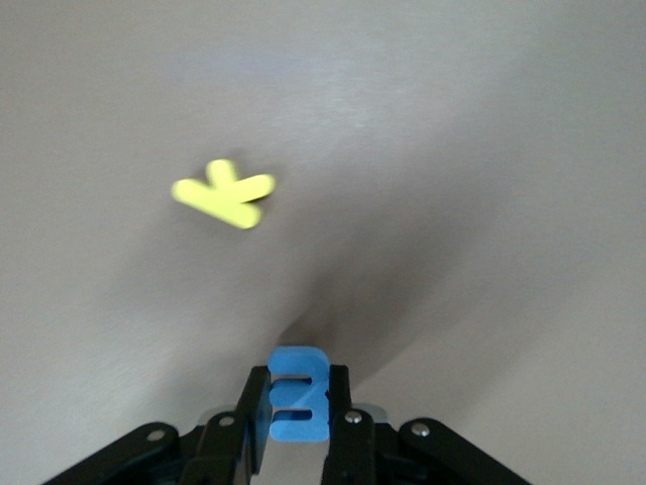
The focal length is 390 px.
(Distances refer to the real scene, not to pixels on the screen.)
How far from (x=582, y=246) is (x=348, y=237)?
3.60 inches

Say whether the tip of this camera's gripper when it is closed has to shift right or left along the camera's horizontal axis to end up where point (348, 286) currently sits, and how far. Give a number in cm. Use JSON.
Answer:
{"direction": "right", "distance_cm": 2.0}

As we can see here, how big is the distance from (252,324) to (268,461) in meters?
0.063

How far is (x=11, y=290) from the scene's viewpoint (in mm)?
160

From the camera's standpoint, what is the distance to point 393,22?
0.461 ft

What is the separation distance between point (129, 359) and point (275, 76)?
0.425 feet

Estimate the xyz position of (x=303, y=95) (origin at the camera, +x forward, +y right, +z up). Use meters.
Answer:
(0.146, -0.008, 0.055)

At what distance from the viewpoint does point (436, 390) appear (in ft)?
0.532

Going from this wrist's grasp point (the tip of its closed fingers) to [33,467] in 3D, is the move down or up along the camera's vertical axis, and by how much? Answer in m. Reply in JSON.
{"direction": "down", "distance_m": 0.040}

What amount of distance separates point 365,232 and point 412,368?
60 millimetres

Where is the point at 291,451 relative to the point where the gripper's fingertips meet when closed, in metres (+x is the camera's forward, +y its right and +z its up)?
(0.005, -0.004, -0.030)

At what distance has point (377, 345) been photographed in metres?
0.160

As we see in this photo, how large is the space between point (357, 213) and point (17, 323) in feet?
0.490

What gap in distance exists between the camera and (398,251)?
154 mm

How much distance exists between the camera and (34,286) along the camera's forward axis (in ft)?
0.525

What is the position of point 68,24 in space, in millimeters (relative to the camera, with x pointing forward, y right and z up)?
(143, -95, 81)

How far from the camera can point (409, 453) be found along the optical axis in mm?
104

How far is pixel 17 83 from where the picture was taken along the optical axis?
0.147 meters

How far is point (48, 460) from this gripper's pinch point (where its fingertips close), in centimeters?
11.8

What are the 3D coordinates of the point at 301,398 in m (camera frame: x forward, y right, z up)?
(0.141, -0.009, -0.056)

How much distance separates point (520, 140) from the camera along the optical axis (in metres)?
0.146

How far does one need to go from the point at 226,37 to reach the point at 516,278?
0.472 feet
